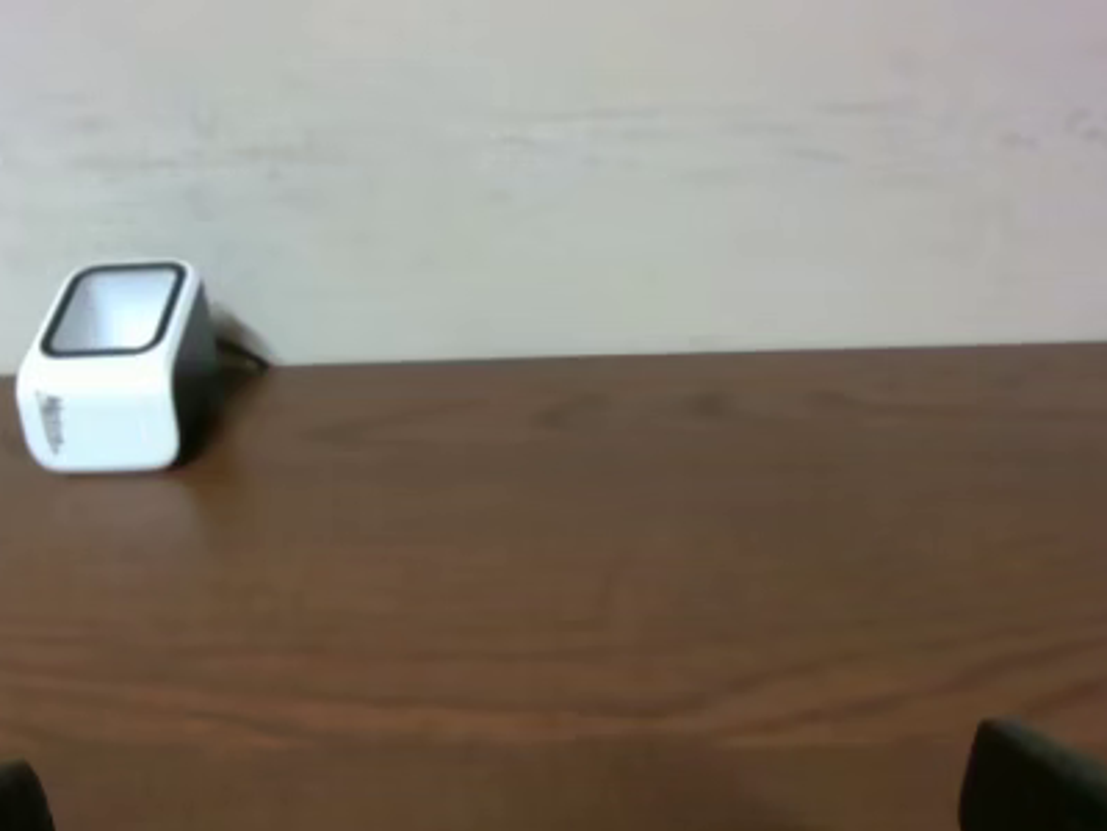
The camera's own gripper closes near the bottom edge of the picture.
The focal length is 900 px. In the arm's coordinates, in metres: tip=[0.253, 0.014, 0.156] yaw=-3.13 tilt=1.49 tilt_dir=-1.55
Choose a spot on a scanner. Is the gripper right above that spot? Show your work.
Scanner: at (109, 367)
Spot straight below the gripper: below the image
Error right in the image ~ -0.206 m
Error up in the image ~ 0.378 m
Image right, in the arm's axes = (cos(yaw), sin(yaw)) = (cos(-3.13), sin(-3.13)) = (-1.000, -0.012)
Image up, in the arm's axes = (-sin(yaw), cos(yaw)) = (0.012, -1.000)
Move = error right * image right + error up * image up = -0.206 * (-1.000, -0.012) + 0.378 * (0.012, -1.000) = (0.211, -0.376) m
Goal = tip + move = (0.253, 0.014) + (0.211, -0.376) = (0.464, -0.362) m
Distance to move = sqrt(0.211**2 + (-0.376)**2) = 0.431 m
Lined up (within 0.02 m)? 0.431 >= 0.02, so no
